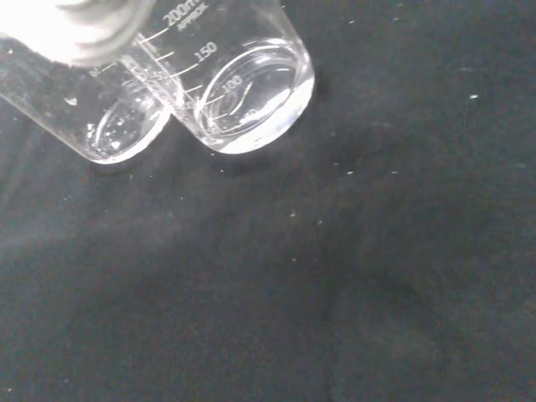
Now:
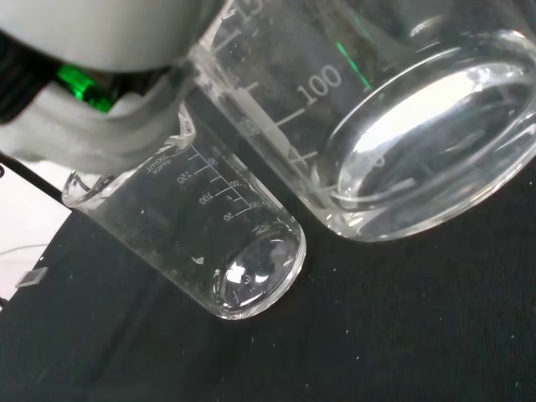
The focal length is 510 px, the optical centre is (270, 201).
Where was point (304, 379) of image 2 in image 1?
[179, 195]
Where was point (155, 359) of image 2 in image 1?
[37, 209]
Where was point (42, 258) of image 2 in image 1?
out of view
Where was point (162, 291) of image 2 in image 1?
[35, 152]
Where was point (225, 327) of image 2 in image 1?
[104, 170]
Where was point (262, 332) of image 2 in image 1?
[139, 169]
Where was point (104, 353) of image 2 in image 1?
out of view
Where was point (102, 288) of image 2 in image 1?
out of view
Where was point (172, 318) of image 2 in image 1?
[50, 173]
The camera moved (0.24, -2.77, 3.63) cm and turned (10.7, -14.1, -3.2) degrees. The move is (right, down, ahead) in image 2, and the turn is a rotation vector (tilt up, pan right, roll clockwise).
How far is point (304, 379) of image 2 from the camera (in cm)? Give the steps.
Same point in image 1: (179, 195)
Lens distortion: small
Without the rotation = (179, 195) rotated by (-10.7, 14.1, 3.2) degrees = (303, 289)
Disparity in y = 289 - 379 = -90 px
Pixels from centre = 289 - 201 = 88 px
Depth = (focal length · move down - pixels from centre · move ahead) / disparity = (510 · (-2.77) - 88 · 3.63) / (-90) = (-1412.7 - 319.44) / (-90) = -1732.14 / (-90) = 19.2 cm
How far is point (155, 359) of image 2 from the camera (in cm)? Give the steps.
Same point in image 1: (37, 209)
Lens distortion: small
Without the rotation = (37, 209) rotated by (-10.7, 14.1, 3.2) degrees = (171, 293)
Disparity in y = 293 - 359 = -66 px
Pixels from centre = 293 - 201 = 92 px
Depth = (focal length · move down - pixels from centre · move ahead) / disparity = (510 · (-2.77) - 92 · 3.63) / (-66) = (-1412.7 - 333.96) / (-66) = -1746.66 / (-66) = 26.5 cm
